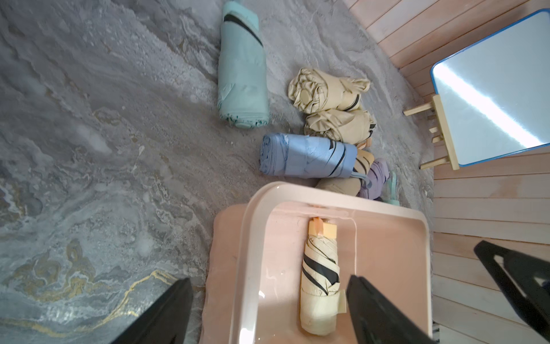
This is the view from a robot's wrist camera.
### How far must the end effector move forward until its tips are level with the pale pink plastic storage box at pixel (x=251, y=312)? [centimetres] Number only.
0.6

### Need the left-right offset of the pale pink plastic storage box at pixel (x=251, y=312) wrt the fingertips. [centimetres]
1.1 left

